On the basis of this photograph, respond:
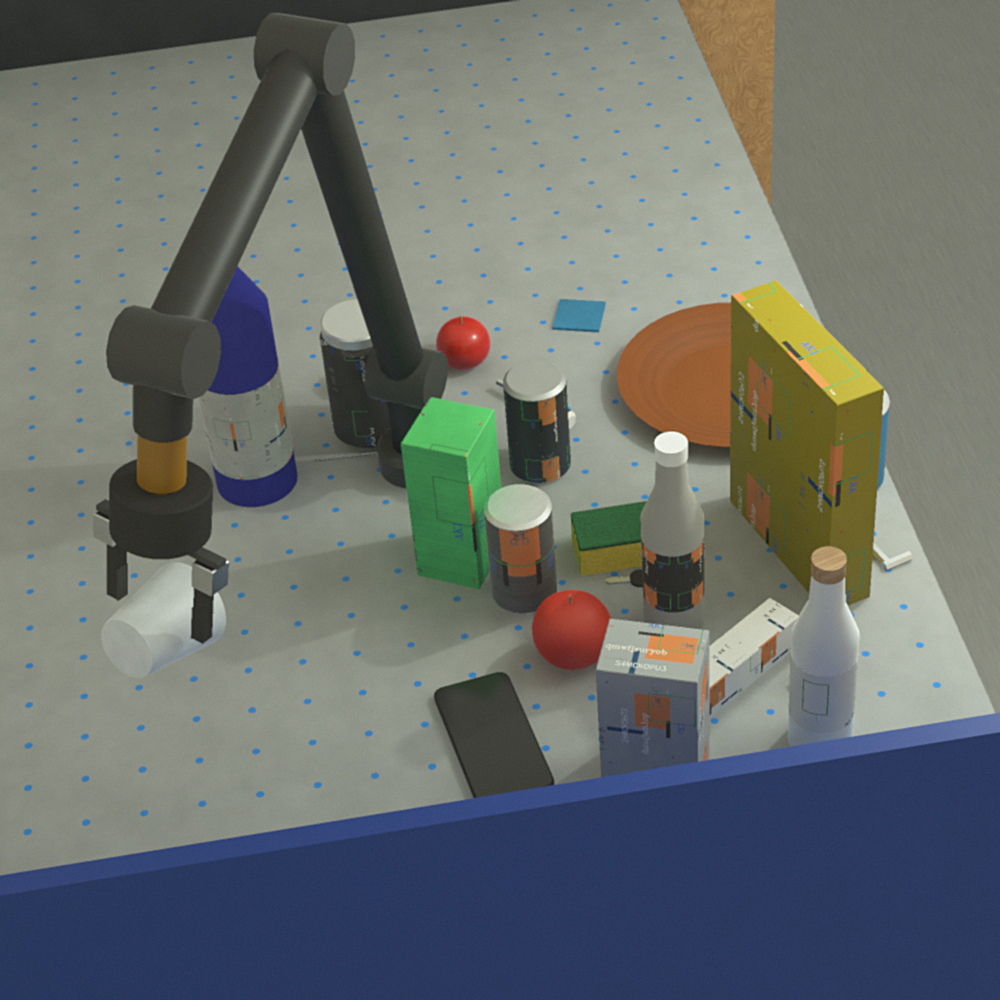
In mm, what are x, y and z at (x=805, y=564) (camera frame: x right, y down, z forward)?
(302, 64, 2144)

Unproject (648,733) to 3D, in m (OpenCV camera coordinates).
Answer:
(0.131, 0.206, 1.915)

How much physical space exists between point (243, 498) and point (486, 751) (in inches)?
17.72

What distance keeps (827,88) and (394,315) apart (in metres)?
2.242

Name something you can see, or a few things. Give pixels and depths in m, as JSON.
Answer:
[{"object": "box", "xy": [451, 489], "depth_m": 2.114}]

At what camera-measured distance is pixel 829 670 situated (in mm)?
1915

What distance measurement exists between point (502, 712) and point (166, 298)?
1.856 feet

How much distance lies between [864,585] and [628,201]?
744 mm

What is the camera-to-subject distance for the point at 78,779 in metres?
2.041

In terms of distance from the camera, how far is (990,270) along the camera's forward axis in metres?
3.712

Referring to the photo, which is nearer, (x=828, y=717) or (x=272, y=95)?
(x=272, y=95)

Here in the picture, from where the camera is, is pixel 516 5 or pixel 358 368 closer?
pixel 358 368

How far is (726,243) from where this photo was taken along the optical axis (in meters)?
2.611

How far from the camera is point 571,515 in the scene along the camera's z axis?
221.0 centimetres

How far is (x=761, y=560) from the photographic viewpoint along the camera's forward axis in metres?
2.201

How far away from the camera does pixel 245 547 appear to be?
2.266 meters

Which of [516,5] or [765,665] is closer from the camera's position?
[765,665]

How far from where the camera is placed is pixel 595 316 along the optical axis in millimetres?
2514
